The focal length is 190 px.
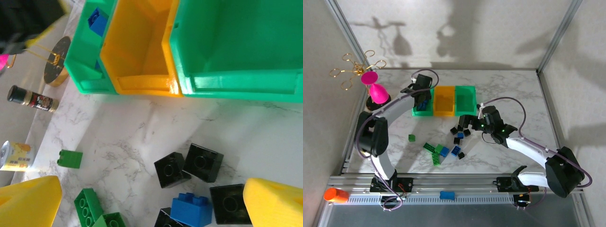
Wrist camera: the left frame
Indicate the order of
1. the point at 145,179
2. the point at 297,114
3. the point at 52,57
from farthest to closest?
the point at 52,57, the point at 145,179, the point at 297,114

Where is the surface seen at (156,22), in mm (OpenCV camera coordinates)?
(8, -166, 330)

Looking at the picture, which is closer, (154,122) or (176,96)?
(176,96)

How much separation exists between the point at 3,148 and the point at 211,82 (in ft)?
1.839

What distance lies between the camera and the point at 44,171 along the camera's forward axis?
0.445m

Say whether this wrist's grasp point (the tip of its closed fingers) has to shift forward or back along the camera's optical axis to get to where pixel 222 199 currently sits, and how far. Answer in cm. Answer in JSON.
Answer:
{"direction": "forward", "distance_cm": 7.8}

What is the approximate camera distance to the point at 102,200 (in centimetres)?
29.8

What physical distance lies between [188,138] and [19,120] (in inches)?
23.82

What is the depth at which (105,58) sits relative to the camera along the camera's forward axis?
0.268 meters

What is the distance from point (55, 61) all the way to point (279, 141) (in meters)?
0.573

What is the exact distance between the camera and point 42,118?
540 mm

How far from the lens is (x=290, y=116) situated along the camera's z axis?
17.4cm

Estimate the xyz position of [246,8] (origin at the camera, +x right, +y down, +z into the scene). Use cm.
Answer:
(11.9, -13.3, 23.0)

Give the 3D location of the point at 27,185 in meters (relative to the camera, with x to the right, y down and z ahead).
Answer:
(-0.053, 0.030, 0.079)

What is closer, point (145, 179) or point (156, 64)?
point (145, 179)

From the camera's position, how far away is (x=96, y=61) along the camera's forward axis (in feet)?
1.268

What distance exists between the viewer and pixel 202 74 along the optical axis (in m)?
0.191

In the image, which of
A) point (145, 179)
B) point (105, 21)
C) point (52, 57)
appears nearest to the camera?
point (145, 179)

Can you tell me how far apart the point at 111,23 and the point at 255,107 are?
224mm

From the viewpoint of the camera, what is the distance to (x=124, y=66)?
0.961 ft

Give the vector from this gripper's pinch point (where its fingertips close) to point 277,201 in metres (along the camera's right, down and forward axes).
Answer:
(0.047, -0.003, -0.023)

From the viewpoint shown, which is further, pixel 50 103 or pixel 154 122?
pixel 50 103

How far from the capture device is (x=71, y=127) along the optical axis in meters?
0.422

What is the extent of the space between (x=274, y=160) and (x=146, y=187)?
0.157 meters

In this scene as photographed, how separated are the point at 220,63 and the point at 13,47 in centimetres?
25.1

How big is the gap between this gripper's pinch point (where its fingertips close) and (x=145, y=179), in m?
0.173

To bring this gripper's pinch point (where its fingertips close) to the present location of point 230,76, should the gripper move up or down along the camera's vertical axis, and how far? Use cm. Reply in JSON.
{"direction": "up", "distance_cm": 7.2}
